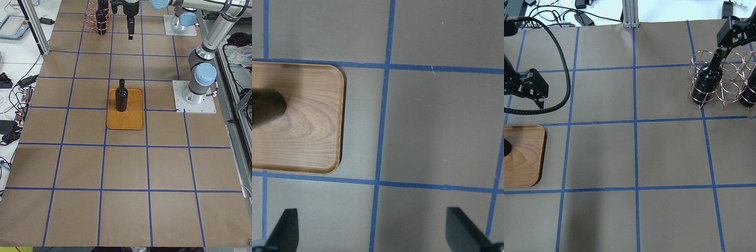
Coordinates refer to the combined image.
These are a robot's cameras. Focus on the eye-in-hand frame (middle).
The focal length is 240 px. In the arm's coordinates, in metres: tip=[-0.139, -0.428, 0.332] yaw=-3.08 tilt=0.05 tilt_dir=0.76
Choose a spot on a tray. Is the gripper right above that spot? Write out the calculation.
Tray: pixel (314, 136)
Spot straight below the gripper: (364, 131)
Gap right in the image ≈ -0.103 m
Gap up in the image ≈ -0.010 m
Image right, in the arm's axes = (cos(yaw), sin(yaw)) = (cos(-3.08), sin(-3.08)) = (-0.998, -0.062)
Image up, in the arm's axes = (-sin(yaw), cos(yaw)) = (0.062, -0.998)
Move = gap right × image right + gap up × image up = -0.103 × (-0.998, -0.062) + (-0.010) × (0.062, -0.998) = (0.102, 0.016) m
New position = tip + move = (-0.139, -0.428) + (0.102, 0.016) = (-0.037, -0.412) m
Length of the move = √(0.102² + 0.016²) = 0.103 m
Lined up (within 0.02 m)? 0.103 ≥ 0.02, so no
